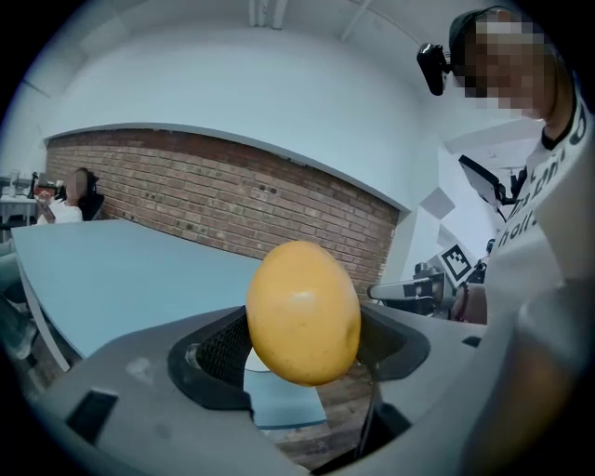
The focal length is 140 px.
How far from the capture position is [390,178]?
0.893 meters

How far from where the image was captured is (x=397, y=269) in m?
0.999

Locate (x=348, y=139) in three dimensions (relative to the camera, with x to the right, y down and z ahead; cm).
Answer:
(31.8, -64.6, 78.5)

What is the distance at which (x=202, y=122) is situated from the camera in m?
0.571

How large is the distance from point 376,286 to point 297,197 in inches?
30.43

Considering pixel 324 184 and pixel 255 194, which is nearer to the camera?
pixel 255 194

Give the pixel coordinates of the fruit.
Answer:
(304,313)

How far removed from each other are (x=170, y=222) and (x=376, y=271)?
62.42 inches

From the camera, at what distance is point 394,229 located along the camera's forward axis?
1.107 m

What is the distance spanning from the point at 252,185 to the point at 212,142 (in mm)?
408

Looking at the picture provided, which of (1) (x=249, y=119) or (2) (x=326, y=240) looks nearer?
(1) (x=249, y=119)

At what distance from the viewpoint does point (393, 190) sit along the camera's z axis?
90.8 centimetres

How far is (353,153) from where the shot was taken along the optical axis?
0.805m

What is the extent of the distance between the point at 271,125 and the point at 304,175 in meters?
0.364

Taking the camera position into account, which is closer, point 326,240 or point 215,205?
point 215,205

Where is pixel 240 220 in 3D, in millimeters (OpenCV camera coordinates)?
(-367, -107, 827)

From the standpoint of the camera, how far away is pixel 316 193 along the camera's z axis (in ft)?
3.007

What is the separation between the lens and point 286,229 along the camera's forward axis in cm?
89.9
